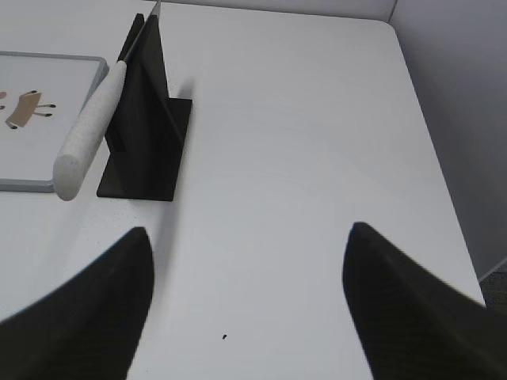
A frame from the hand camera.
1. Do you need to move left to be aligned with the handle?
Yes.
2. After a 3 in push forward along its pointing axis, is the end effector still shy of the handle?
Yes.
